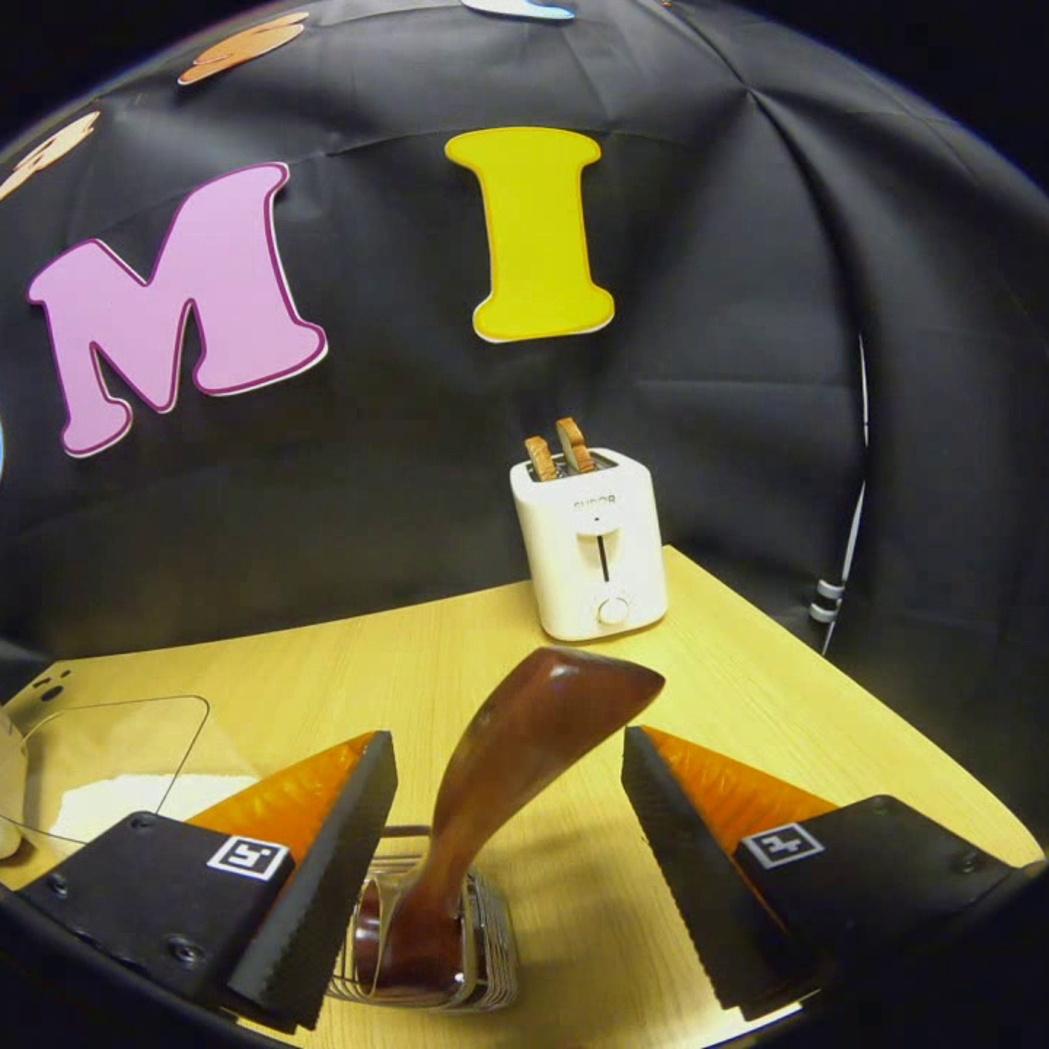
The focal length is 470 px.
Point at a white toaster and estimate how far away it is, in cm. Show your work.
Location: (590, 542)
Endpoints: (527, 555), (657, 529)
Apparent size = sqrt((657 - 527)^2 + (555 - 529)^2) = 133 px
True size: about 11.8 cm
Depth = focal length * true size / apparent size = 470 * 11.8 / 133 = 41.7 cm
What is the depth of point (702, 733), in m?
0.275
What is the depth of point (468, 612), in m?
0.565
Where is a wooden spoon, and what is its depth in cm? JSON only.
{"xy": [526, 758], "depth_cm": 8.4}
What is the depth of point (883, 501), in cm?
40.4
